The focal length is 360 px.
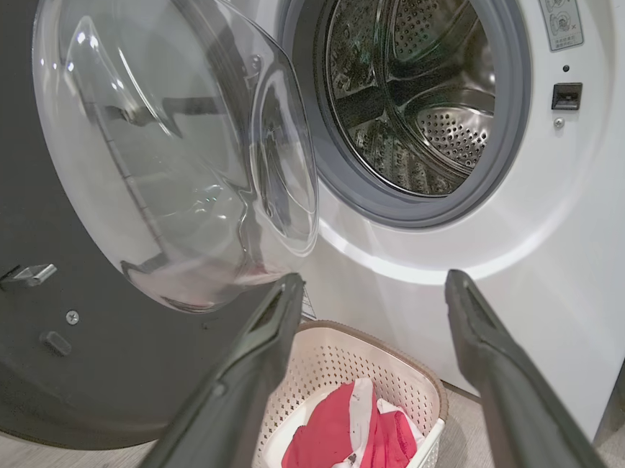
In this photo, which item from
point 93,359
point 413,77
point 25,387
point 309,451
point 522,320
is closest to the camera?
point 25,387

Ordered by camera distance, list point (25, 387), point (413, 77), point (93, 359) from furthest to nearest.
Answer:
point (413, 77), point (93, 359), point (25, 387)

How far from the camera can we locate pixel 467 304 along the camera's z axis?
0.086m

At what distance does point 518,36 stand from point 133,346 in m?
0.384

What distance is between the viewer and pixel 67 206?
22.1 centimetres

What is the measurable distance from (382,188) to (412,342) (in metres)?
0.264

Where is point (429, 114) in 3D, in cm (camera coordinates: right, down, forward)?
(25.0, -25.5, 71.7)

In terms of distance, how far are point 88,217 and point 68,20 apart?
0.380ft

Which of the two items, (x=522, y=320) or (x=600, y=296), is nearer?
(x=600, y=296)

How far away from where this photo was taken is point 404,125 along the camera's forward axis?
0.748m

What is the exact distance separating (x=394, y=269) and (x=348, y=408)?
0.214 meters

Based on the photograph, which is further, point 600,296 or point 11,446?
point 11,446

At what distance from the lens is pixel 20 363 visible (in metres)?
0.193

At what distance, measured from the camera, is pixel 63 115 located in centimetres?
21.7

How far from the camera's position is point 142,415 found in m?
0.261

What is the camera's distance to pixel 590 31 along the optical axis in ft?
0.768

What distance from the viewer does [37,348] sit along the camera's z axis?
0.201m

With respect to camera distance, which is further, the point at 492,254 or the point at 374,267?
the point at 374,267

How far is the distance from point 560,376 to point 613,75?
357mm

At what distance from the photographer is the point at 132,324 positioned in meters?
0.254

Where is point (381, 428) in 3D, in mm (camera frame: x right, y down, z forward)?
(92, 262, 465)

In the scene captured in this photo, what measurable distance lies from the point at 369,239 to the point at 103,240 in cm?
37.7

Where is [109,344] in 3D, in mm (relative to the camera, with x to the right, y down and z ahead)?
(-124, 69, 238)
